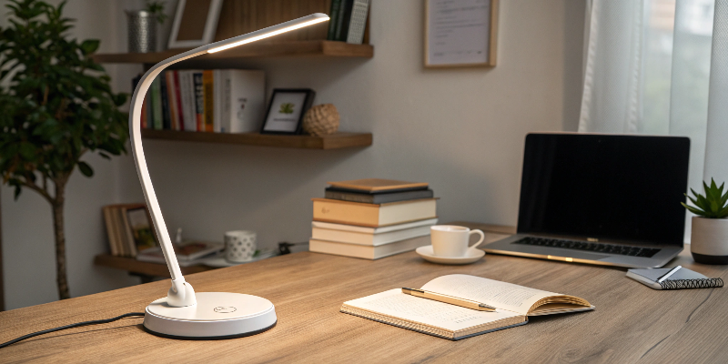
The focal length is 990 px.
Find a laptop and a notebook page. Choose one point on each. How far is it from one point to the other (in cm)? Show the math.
Laptop: pixel (601, 200), depth ≈ 163.4 cm
Notebook page: pixel (426, 310), depth ≈ 123.0 cm
Offset in the image plane ≈ 33.9 cm
Depth offset = 163.4 - 123.0 = 40.4 cm
Total distance = √(offset in the image plane² + depth offset²) = √(33.9² + 40.4²) = 52.7 cm
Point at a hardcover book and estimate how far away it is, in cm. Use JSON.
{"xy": [373, 212], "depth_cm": 160.2}
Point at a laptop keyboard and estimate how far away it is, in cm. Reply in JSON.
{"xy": [590, 246], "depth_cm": 159.8}
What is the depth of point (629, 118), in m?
1.72
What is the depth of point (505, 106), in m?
1.89
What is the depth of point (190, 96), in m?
2.21
